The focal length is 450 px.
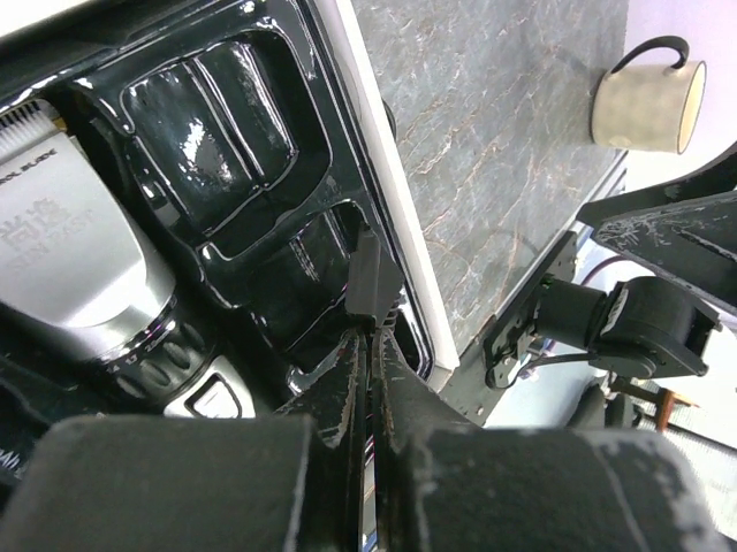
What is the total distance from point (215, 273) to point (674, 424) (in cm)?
379.9

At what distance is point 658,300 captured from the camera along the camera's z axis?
38.5 centimetres

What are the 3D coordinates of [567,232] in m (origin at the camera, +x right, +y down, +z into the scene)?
(0.220, -0.051, 0.514)

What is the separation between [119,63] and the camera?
0.10 m

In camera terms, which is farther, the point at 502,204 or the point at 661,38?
the point at 661,38

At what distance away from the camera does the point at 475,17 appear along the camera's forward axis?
0.925ft

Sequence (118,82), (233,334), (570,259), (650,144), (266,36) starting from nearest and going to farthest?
1. (118,82)
2. (266,36)
3. (233,334)
4. (650,144)
5. (570,259)

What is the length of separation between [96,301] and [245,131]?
0.06 m

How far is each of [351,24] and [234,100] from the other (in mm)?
42

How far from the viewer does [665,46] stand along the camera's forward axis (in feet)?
1.38

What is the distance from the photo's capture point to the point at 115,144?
0.379 ft

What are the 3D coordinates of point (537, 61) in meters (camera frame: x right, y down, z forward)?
(0.130, -0.174, 0.359)

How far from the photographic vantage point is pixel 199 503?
3.0 cm

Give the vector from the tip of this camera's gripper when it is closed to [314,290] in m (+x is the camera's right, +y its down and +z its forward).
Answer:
(-0.022, -0.014, 0.026)

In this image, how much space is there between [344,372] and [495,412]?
426mm

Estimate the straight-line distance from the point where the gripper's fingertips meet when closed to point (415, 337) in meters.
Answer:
0.07

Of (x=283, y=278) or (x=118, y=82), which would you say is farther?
(x=283, y=278)

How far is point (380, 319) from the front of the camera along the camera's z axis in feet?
0.43

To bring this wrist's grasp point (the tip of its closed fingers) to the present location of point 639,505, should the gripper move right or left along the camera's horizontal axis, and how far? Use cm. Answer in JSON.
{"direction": "right", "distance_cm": 1.9}

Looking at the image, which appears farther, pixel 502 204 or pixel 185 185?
pixel 502 204

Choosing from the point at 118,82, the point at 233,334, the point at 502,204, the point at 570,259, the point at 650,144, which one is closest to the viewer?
the point at 118,82

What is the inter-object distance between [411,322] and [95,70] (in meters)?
0.15

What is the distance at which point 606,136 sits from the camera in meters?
0.49

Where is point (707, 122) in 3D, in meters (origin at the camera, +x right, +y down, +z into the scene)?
(0.411, -0.192, 0.551)

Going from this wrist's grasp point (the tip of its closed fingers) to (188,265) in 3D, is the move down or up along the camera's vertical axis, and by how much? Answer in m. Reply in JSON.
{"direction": "up", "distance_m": 0.022}

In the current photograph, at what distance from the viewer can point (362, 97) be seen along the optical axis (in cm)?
14.7

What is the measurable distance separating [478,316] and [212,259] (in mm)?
301
